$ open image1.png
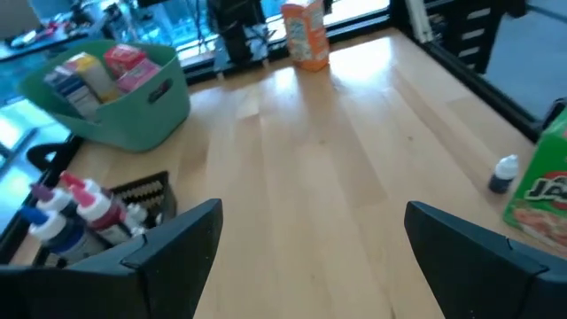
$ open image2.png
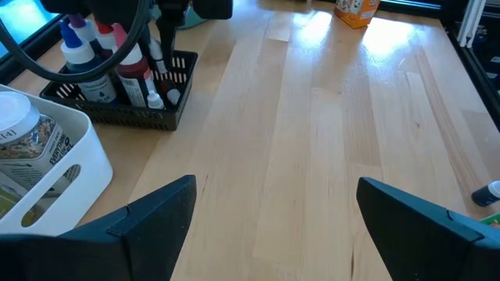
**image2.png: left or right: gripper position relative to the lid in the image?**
Right.

